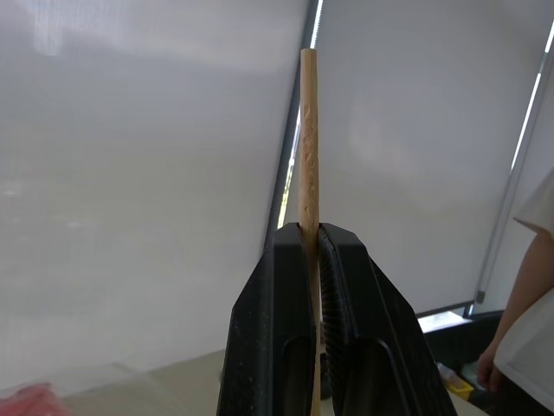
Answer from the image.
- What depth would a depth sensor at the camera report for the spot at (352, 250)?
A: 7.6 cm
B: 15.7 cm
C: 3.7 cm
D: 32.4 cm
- A: 7.6 cm
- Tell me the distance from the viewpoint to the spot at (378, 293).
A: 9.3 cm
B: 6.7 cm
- B: 6.7 cm
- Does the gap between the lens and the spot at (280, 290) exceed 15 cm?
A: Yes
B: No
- B: No
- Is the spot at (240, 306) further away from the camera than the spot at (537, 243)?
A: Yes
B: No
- B: No
